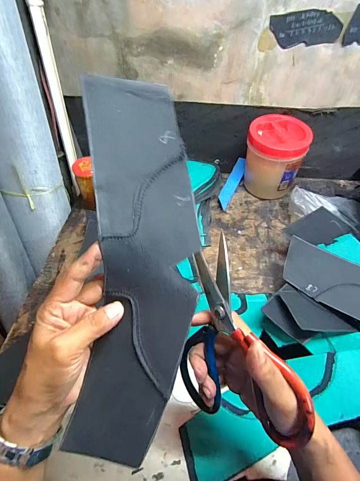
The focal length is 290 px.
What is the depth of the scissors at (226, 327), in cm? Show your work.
Edges: (193, 253), (298, 448)
Physical size across the view ≈ 21.4 cm
Size in the image = √((298 - 193)² + (448 - 253)²) = 221 px
Depth = focal length × physical size / size in the image = 290 × 21.4 / 221 = 28.1 cm
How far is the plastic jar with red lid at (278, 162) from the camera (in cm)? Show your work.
Edges: (277, 114), (277, 199)
Physical size across the view ≈ 18.5 cm
Size in the image = 199 - 114 = 85 px
Depth = focal length × physical size / size in the image = 290 × 18.5 / 85 = 63.1 cm
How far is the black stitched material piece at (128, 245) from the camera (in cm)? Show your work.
Edges: (147, 82), (123, 464)
Physical size across the view ≈ 32.7 cm
Size in the image = √((147 - 123)² + (464 - 82)²) = 383 px
Depth = focal length × physical size / size in the image = 290 × 32.7 / 383 = 24.8 cm
